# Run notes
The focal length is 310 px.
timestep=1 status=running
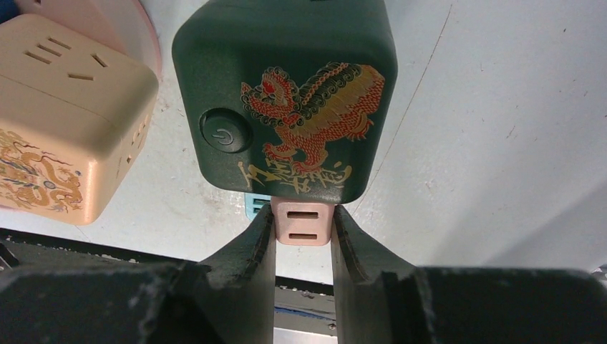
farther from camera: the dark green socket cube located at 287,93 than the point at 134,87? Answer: no
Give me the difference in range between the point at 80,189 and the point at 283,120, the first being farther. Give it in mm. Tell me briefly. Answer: Around 20 millimeters, I think.
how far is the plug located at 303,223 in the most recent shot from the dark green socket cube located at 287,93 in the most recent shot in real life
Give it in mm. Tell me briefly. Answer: Roughly 64 millimeters.
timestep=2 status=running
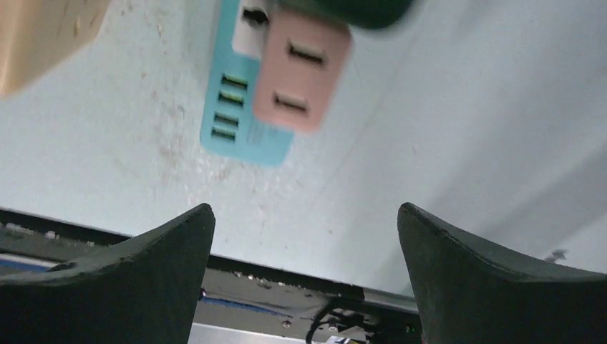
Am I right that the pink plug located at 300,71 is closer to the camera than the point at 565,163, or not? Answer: yes
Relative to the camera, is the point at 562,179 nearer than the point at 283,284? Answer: yes
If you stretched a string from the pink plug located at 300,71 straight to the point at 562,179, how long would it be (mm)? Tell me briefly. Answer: Around 244 millimeters.
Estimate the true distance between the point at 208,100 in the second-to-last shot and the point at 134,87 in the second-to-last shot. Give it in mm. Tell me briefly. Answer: Close to 64 millimeters.
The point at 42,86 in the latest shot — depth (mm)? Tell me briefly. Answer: Maybe 179 millimeters.
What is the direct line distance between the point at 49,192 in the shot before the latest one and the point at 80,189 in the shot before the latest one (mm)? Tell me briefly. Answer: About 11 millimeters.
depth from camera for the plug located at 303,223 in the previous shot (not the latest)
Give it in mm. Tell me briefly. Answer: 128 millimeters.
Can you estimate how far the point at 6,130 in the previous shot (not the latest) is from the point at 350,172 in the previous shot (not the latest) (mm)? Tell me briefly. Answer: About 101 millimeters.
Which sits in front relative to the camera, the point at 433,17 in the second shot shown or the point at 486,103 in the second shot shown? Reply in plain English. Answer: Should be the point at 433,17 in the second shot shown.
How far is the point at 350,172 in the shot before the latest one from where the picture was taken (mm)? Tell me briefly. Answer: Depth: 98 millimeters.
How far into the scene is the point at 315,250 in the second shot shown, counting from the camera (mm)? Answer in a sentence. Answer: It's roughly 289 millimeters from the lens.
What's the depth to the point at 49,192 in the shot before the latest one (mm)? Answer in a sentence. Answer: I'd estimate 106 millimeters.
